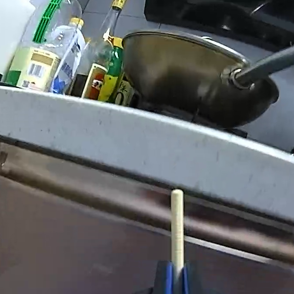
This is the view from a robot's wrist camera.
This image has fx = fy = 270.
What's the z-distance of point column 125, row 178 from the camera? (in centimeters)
19.7 centimeters
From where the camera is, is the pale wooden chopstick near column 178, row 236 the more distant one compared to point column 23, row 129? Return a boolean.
false
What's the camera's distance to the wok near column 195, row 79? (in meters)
0.419 meters
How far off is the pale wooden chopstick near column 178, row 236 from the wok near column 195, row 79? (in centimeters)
34.5 centimeters
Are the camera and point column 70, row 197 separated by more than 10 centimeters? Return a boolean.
true
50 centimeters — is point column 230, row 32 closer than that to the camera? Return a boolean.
false
